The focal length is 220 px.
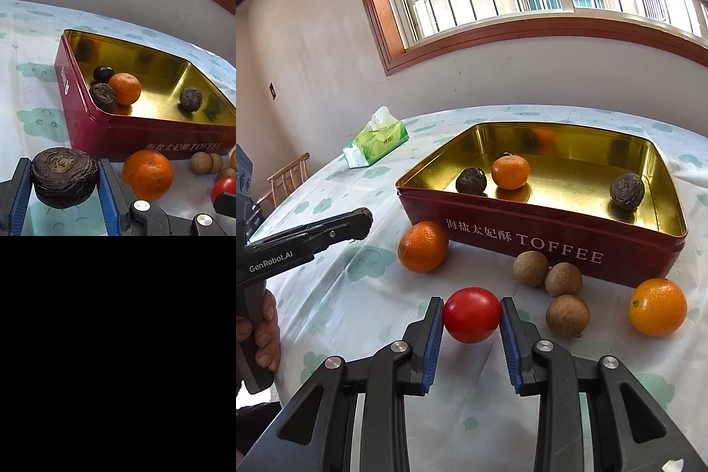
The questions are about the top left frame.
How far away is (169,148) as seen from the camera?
0.205 meters

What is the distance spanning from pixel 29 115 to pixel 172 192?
15.3 cm

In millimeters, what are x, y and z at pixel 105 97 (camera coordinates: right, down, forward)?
(-13, -21, 224)

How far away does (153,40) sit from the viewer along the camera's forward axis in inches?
23.22

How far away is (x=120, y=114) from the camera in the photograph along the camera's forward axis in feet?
0.823

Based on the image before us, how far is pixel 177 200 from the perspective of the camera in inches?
7.28

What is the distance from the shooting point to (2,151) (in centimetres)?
14.8

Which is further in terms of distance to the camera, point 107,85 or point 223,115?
point 223,115

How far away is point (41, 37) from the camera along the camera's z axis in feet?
1.116

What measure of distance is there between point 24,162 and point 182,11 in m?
0.893

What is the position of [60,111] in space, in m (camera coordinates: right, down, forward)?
(-0.058, -0.007, 0.212)

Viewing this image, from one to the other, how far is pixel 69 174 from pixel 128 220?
43mm

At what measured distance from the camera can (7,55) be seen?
25.4 cm

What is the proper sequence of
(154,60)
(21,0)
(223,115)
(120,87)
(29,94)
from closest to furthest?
(29,94) → (120,87) → (223,115) → (154,60) → (21,0)

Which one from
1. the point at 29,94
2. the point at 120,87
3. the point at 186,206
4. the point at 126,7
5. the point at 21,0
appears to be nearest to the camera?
the point at 186,206

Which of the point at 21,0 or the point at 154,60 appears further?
the point at 21,0

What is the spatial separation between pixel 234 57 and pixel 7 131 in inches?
49.46

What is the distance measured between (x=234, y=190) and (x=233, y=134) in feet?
0.326

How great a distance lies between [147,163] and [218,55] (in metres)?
1.071

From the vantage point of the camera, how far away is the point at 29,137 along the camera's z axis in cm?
17.1

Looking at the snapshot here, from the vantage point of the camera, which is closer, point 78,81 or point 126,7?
point 78,81

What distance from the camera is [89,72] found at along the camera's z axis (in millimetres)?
296

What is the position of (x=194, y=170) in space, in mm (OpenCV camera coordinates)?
(84, 55, 217)
